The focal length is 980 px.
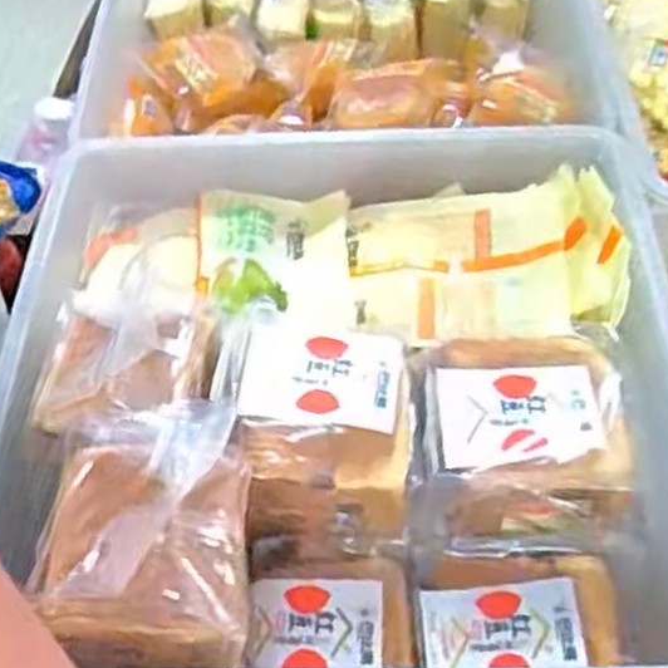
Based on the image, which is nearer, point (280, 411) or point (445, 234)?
point (280, 411)

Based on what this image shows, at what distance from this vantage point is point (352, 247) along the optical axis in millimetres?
520

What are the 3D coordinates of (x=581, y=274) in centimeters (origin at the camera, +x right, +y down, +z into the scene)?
(12.0, -2.9, 47.5)

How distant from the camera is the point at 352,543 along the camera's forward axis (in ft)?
1.454

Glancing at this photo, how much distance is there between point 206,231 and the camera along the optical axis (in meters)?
0.524

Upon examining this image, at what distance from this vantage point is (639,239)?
1.545 ft

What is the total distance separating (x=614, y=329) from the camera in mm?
446

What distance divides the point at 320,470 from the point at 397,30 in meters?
0.403

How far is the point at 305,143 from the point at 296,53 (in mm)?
165

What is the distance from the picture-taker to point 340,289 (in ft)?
1.666

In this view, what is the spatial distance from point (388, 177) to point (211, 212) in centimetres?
9.8

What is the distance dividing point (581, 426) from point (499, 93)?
22.6 centimetres

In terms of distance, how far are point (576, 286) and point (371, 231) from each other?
4.45 inches

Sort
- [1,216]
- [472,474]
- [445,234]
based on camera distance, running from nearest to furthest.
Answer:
[472,474], [445,234], [1,216]

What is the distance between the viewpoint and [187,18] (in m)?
0.678

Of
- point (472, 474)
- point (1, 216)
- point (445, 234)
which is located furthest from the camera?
point (1, 216)

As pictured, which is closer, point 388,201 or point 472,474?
point 472,474

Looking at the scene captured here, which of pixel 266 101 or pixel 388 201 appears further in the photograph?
pixel 266 101

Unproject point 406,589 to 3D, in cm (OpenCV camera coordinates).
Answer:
(3.3, 11.5, 44.3)

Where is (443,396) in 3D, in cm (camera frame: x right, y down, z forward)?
(4.8, 2.7, 43.1)

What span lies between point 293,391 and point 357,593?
94 mm

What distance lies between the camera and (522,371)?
435mm

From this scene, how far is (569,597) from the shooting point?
426 mm
